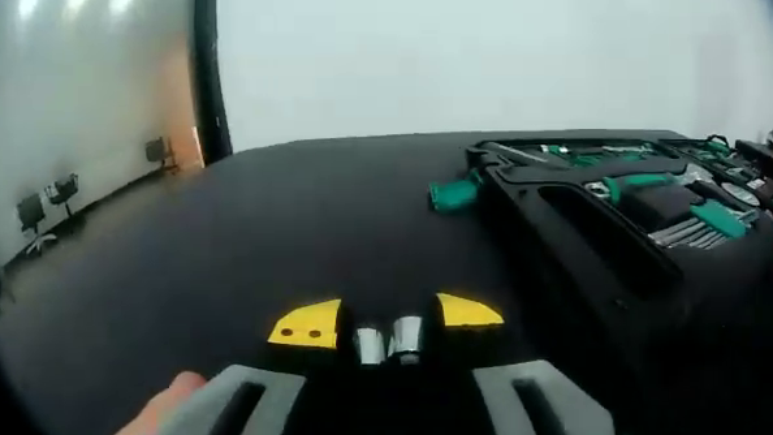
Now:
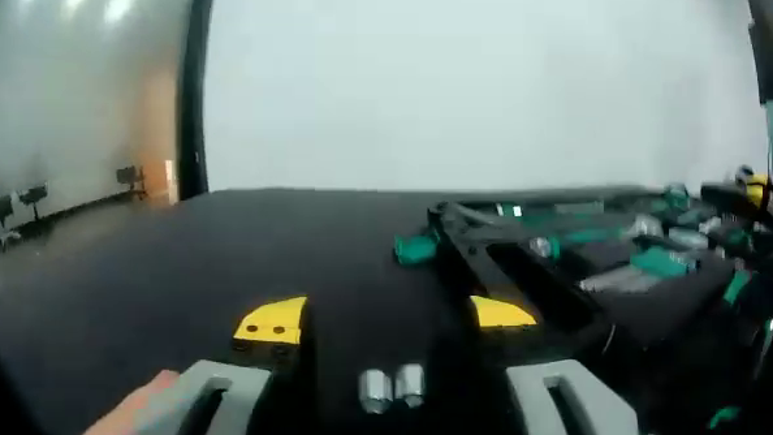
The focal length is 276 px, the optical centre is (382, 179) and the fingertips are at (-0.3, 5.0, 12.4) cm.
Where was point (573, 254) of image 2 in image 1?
[634, 199]
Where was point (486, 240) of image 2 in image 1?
[535, 181]
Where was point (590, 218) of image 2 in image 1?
[641, 160]
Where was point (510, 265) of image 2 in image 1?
[567, 210]
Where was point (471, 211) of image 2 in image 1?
[514, 150]
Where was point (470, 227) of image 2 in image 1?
[515, 166]
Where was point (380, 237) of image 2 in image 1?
[413, 182]
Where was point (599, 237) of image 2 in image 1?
[656, 180]
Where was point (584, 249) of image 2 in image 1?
[645, 193]
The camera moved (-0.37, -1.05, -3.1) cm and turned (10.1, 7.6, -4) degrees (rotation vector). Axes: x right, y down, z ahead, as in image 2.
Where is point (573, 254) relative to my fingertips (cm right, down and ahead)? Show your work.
In image 1: (634, 199)
Lens distortion: too large to triangulate
Estimated depth ~ 16.0 cm
Right of the camera ~ 13.9 cm
Down from the camera ~ 5.4 cm
From the fingertips = (right, down, depth) - fingertips = (13.9, 5.4, 16.0) - (-0.3, 5.0, 12.4) = (14.2, 0.4, 3.6) cm
Between the fingers? no
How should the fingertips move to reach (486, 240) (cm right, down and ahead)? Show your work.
In image 1: (535, 181)
Lens distortion: too large to triangulate
Estimated depth ~ 15.4 cm
Right of the camera ~ 6.2 cm
Down from the camera ~ 3.6 cm
From the fingertips = (right, down, depth) - fingertips = (6.2, 3.6, 15.4) - (-0.3, 5.0, 12.4) = (6.5, -1.4, 3.0) cm
Between the fingers? no
